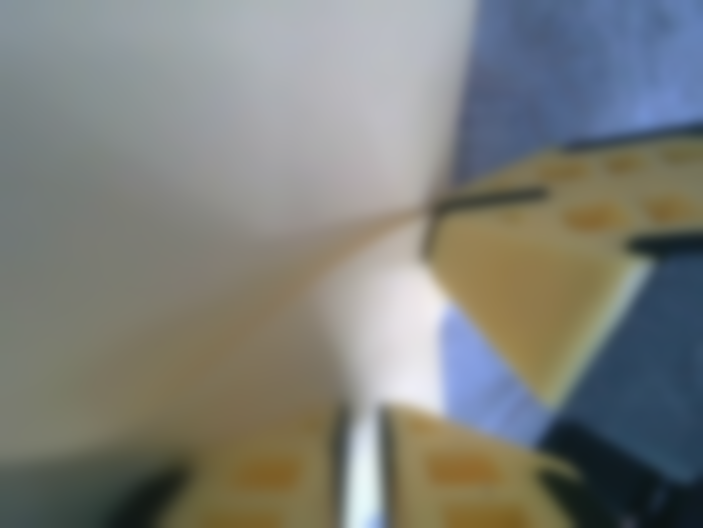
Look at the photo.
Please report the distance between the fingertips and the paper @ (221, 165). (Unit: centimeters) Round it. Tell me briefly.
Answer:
The gap from the gripper tips to the paper @ (221, 165) is around 6 centimetres.
